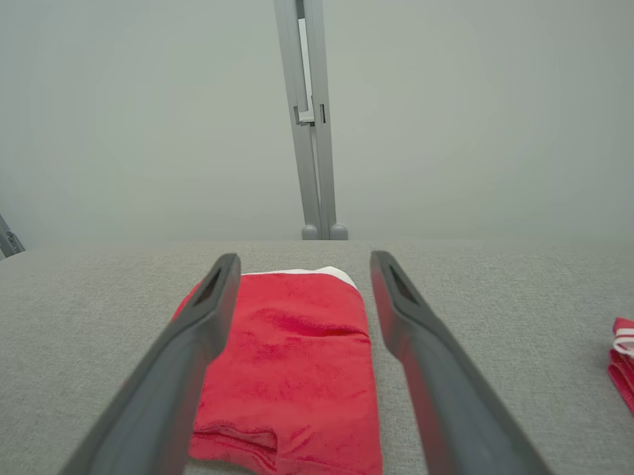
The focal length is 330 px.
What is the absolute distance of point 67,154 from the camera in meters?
0.773

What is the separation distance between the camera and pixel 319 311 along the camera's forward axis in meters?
0.259

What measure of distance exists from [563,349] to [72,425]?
15.20 inches

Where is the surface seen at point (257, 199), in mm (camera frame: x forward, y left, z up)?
(752, 140, 89)

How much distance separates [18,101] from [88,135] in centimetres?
19.8

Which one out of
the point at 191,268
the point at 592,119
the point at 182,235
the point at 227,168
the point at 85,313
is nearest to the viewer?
the point at 85,313

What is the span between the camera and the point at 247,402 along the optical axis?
0.649ft

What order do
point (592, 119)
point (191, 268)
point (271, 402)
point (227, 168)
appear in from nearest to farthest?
point (271, 402)
point (191, 268)
point (592, 119)
point (227, 168)

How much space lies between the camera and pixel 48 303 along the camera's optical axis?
0.368 meters

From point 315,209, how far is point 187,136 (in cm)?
32.7

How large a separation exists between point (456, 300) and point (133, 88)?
73.4cm

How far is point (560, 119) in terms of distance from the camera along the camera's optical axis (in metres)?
0.579

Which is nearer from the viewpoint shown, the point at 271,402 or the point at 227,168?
the point at 271,402

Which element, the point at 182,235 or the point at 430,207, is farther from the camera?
the point at 182,235

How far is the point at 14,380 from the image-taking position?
0.886 ft

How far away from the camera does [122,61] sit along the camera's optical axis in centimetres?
63.6

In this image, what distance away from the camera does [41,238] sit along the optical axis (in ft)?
3.088

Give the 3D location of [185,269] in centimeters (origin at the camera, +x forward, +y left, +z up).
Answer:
(40.8, 16.9, -4.1)

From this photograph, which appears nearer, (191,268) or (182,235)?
(191,268)

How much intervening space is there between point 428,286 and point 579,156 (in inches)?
18.97

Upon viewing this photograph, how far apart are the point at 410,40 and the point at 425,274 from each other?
420 millimetres

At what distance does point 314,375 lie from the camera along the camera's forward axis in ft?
0.709

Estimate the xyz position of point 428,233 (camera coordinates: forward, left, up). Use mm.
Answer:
(727, -240, 9)
